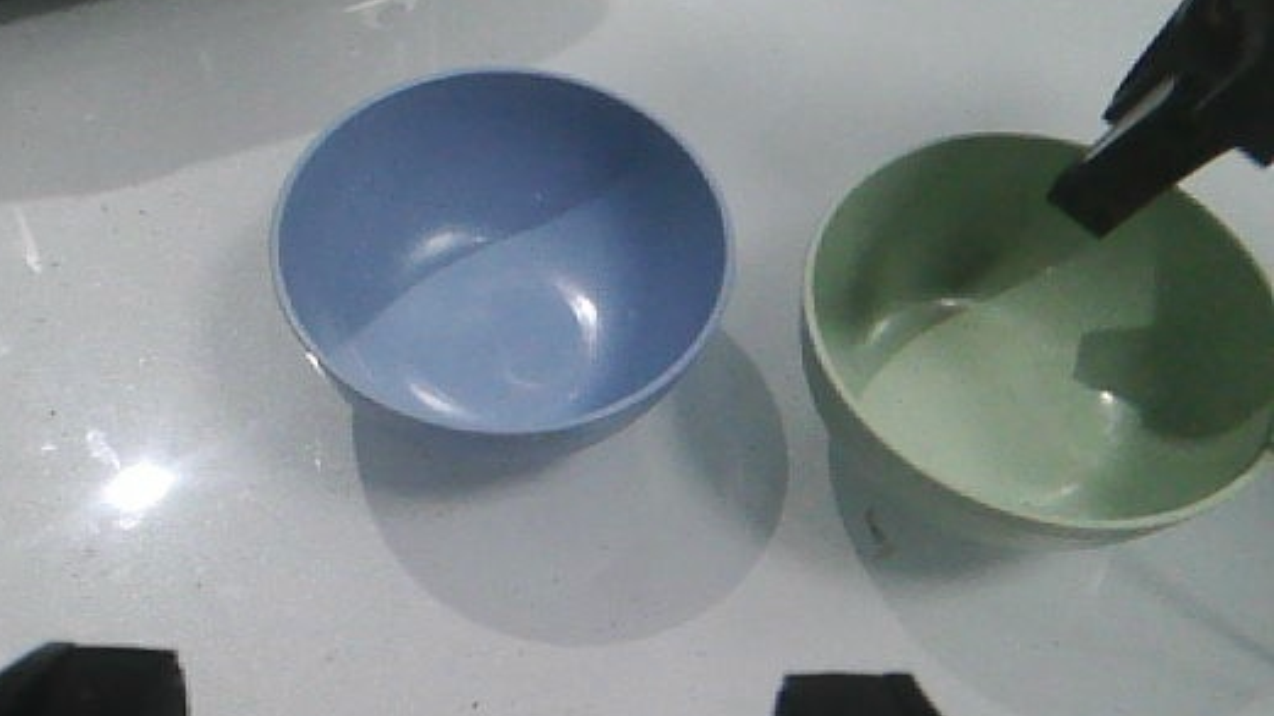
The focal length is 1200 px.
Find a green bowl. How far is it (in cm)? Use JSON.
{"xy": [1033, 375], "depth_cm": 38.3}
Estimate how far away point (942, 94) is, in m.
0.453
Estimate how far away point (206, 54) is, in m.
0.463
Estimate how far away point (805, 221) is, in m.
0.423
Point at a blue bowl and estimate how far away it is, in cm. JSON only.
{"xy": [504, 250], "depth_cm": 41.1}
